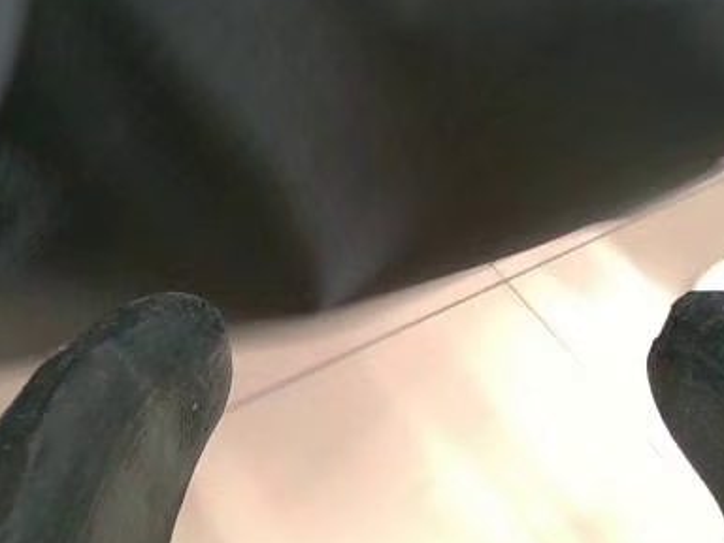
lens-to-spot at column 119, row 115 distance: 120 mm
lens-to-spot at column 298, row 112 distance: 141 mm
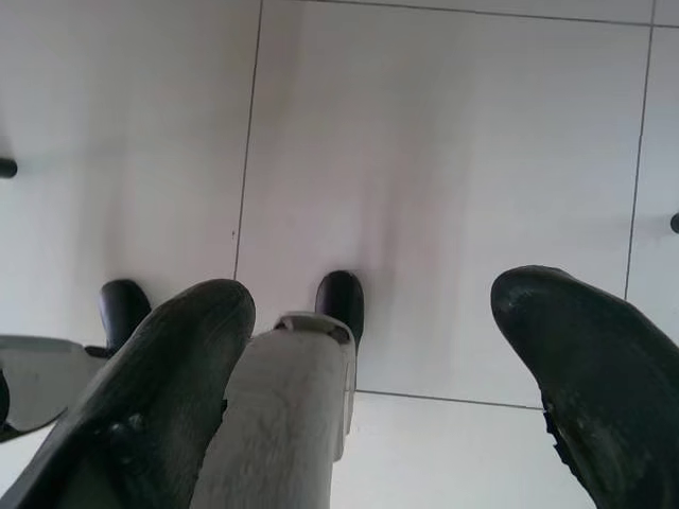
lens-to-spot at column 270, row 467 distance: 124 mm
lens-to-spot at column 587, row 210 distance: 636 mm
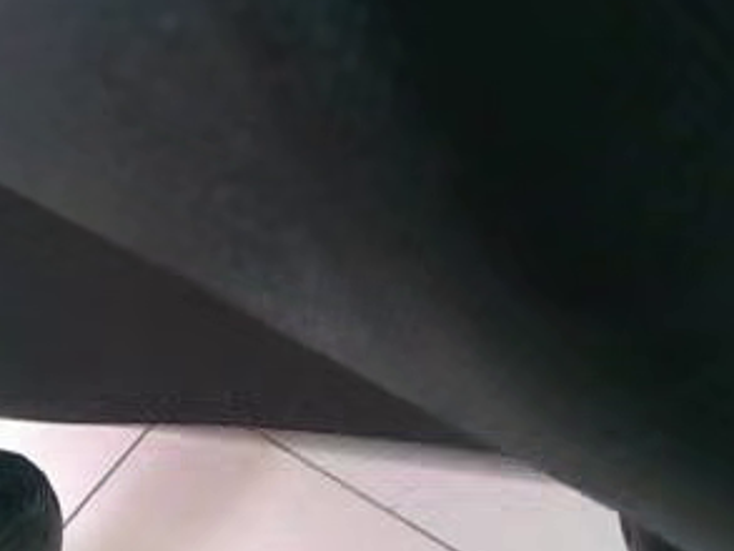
lens-to-spot at column 374, row 28 distance: 54 mm
lens-to-spot at column 299, row 66 distance: 56 mm
